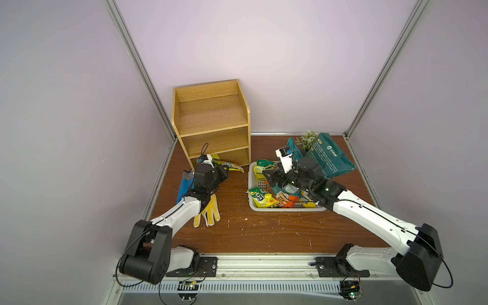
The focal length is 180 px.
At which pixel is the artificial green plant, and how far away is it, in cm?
(306, 141), 96.7 cm
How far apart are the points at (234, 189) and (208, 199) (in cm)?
31.1
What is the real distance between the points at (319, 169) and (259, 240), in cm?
45.8
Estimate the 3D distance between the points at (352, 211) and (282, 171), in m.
0.245
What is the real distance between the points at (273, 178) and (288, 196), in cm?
20.8
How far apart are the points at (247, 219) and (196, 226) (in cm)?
24.1
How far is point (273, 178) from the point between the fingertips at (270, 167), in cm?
10.2
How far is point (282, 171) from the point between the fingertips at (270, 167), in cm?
10.6
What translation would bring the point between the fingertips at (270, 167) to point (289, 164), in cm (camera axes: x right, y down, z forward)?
5.9, -2.1, -9.4
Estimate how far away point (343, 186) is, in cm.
55.4
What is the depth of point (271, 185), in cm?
67.6
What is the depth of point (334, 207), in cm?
53.0
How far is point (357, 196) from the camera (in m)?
0.521
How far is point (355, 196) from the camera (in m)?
0.522
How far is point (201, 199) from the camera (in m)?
0.633
